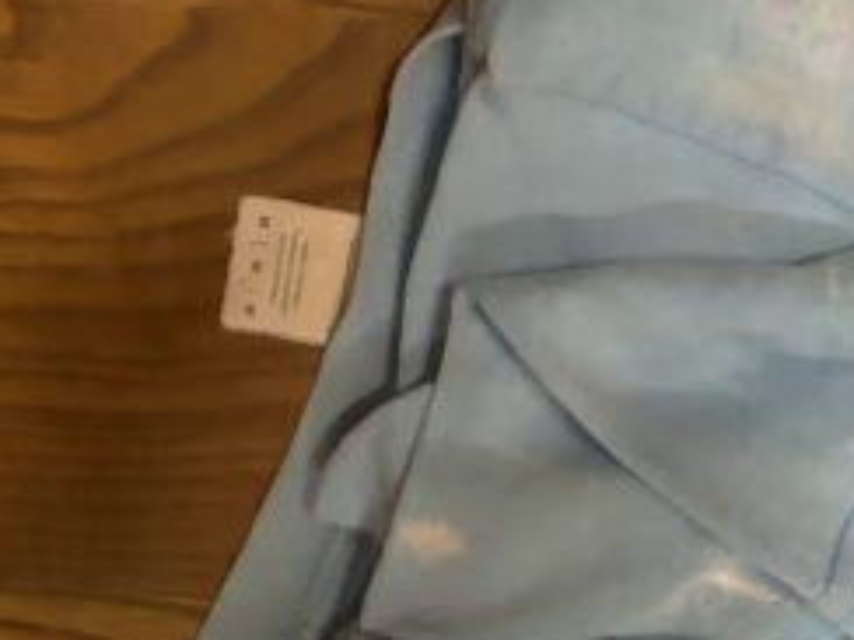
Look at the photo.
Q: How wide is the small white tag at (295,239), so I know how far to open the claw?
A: 1 inch
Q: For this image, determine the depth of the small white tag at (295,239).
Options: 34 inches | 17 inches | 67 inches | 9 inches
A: 9 inches
